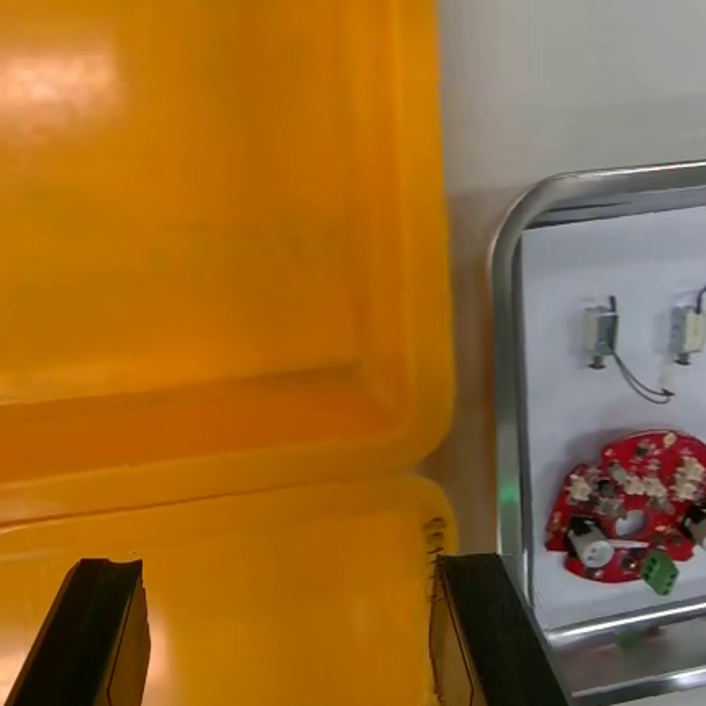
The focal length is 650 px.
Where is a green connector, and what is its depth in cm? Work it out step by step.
Position in the image: (657, 570)
Endpoints: (648, 584), (671, 561)
Size in pixels = sqrt((671 - 648)**2 + (584 - 561)**2) = 33 px
Physical size ~ 1.7 cm
Depth = focal length * physical size / size in pixels = 650 * 1.7 / 33 = 33.5 cm
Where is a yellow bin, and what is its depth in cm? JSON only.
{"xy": [182, 213], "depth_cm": 27.2}
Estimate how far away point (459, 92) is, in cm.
28.1
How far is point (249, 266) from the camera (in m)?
0.28
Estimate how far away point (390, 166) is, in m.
0.22
